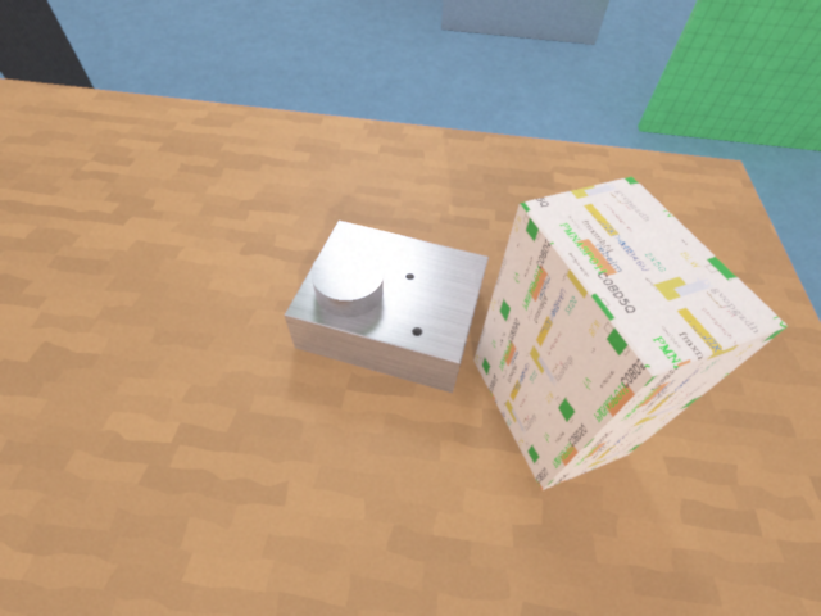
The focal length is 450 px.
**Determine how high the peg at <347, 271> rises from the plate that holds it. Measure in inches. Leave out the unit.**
0.6

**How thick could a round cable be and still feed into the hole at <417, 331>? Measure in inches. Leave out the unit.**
0.2

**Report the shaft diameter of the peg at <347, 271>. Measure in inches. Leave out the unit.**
1.5

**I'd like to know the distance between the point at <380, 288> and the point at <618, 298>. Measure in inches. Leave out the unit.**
4.9

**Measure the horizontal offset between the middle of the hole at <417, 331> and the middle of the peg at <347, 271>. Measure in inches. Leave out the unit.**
1.8

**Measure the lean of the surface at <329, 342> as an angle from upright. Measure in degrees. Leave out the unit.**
0

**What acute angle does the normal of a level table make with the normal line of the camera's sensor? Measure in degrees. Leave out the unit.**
37

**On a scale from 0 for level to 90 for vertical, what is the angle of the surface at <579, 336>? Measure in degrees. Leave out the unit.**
90

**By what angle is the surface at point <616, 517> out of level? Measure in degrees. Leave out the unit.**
0

